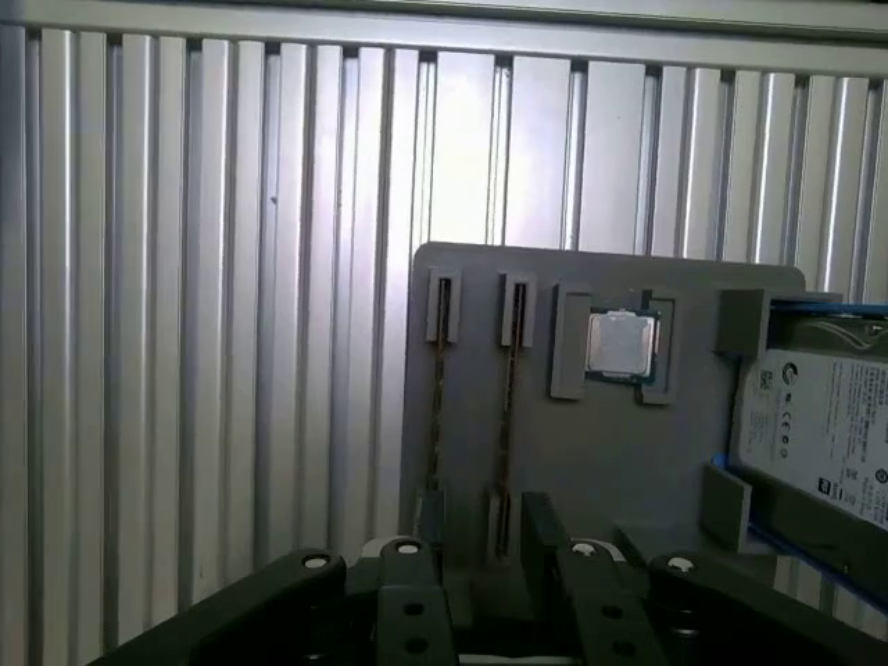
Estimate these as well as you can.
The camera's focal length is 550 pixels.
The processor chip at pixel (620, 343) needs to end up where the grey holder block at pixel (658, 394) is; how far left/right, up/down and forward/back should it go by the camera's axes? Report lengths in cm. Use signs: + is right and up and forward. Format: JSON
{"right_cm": 1.9, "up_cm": -2.6, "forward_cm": 0.1}
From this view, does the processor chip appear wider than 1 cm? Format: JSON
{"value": true}
